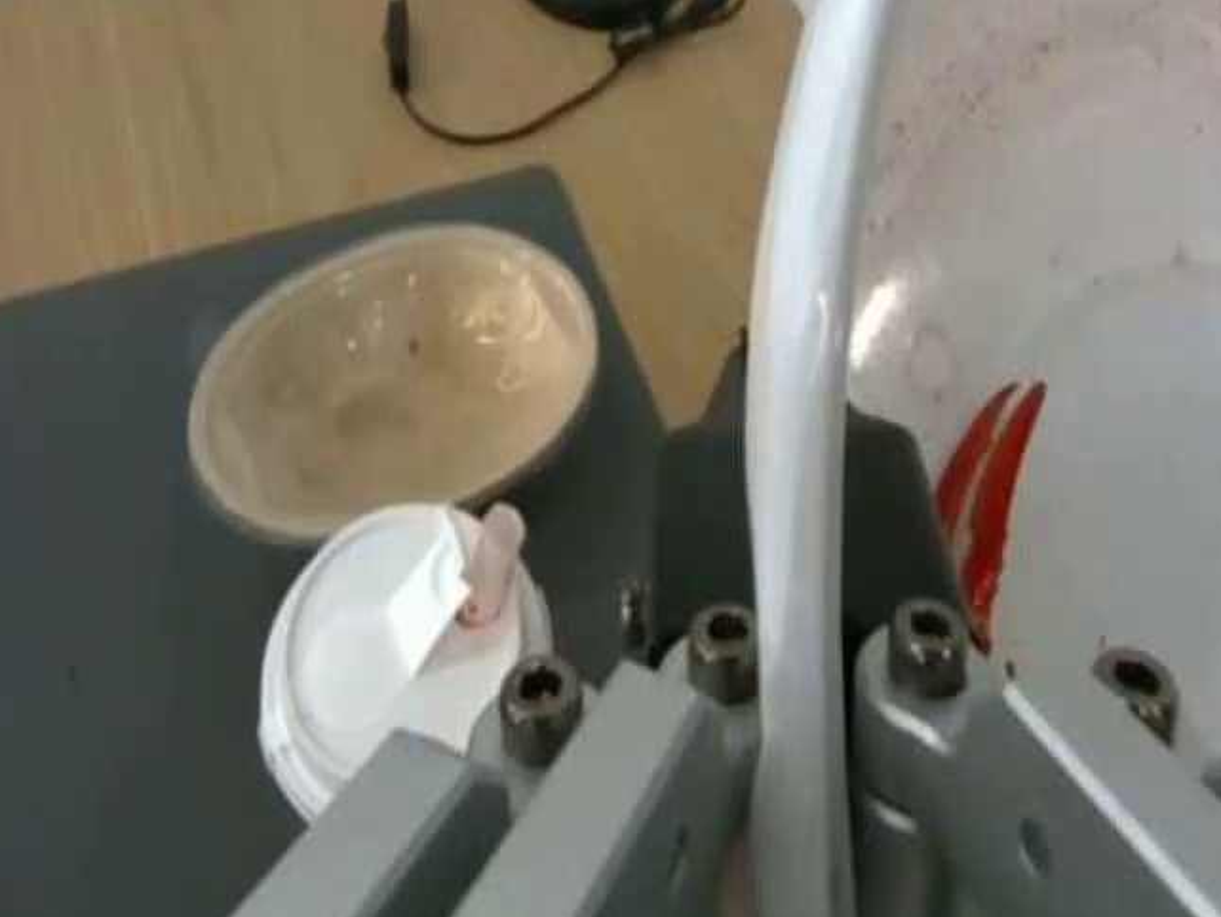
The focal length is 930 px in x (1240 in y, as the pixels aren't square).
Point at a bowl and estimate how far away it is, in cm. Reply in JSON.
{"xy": [419, 366], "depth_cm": 55.0}
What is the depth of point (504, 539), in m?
0.279
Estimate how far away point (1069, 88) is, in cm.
17.4
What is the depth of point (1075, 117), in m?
0.176
